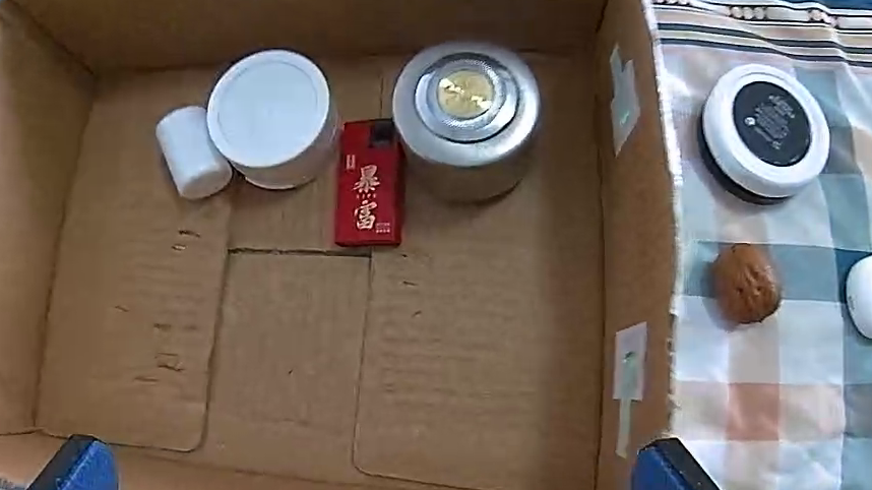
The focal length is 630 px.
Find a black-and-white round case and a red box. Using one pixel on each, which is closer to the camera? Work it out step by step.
Black-and-white round case: pixel (766, 131), depth ≈ 26.9 cm
Red box: pixel (369, 195), depth ≈ 31.7 cm
Depths: 26.9 < 31.7
Answer: black-and-white round case
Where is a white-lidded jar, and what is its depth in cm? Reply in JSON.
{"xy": [270, 116], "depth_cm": 30.7}
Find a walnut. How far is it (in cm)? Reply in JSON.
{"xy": [745, 284], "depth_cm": 26.0}
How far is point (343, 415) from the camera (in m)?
0.304
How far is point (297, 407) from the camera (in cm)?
31.0
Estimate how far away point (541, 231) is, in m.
0.304
